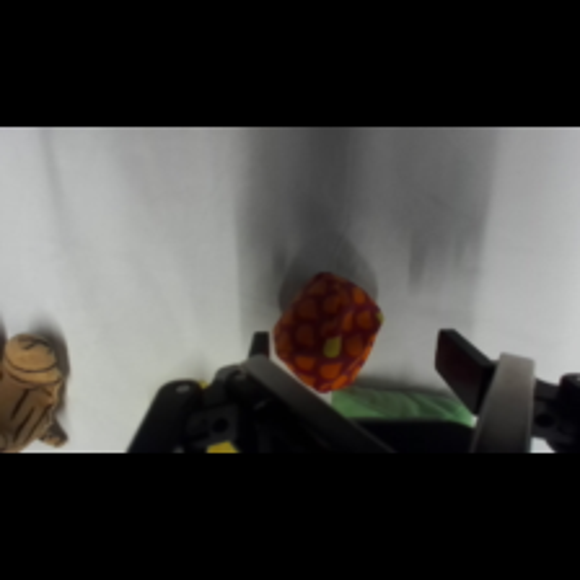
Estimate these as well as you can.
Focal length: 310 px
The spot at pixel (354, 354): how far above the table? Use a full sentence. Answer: The spot at pixel (354, 354) is 56 millimetres above the table.
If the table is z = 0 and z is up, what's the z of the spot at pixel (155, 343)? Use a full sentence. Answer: Measured up from the table, the spot at pixel (155, 343) is at 0 millimetres.
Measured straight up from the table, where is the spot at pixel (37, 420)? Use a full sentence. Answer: The spot at pixel (37, 420) is 24 millimetres above the table.
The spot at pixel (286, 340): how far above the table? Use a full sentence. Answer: The spot at pixel (286, 340) is 49 millimetres above the table.
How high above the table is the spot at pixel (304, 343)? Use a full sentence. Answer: Relative to the table, the height of the spot at pixel (304, 343) is 54 millimetres.
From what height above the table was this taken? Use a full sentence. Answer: The lens's height over the table is 209 millimetres.
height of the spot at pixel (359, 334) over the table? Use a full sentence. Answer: The spot at pixel (359, 334) is 53 millimetres above the table.
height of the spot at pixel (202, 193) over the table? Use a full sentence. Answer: The spot at pixel (202, 193) is 0 millimetres above the table.
